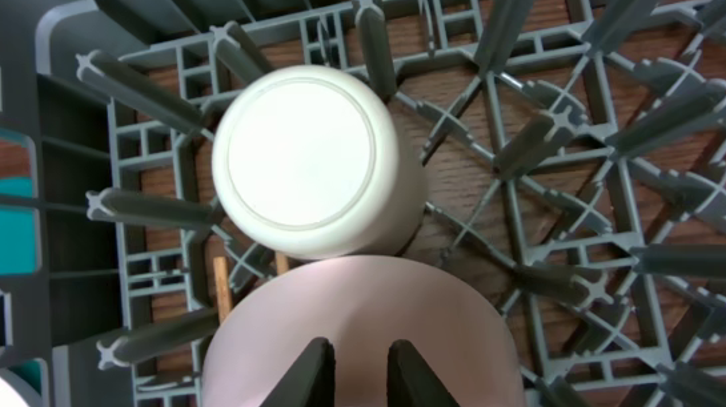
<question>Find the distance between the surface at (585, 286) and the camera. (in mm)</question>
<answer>126 mm</answer>
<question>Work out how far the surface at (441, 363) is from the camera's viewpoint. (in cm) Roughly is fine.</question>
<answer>11 cm</answer>
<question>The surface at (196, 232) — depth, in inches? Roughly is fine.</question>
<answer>9 in</answer>
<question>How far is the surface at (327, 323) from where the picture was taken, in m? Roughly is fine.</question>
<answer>0.11 m</answer>
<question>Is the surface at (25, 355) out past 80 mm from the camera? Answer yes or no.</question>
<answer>Yes</answer>
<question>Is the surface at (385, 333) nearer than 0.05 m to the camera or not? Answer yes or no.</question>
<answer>No</answer>
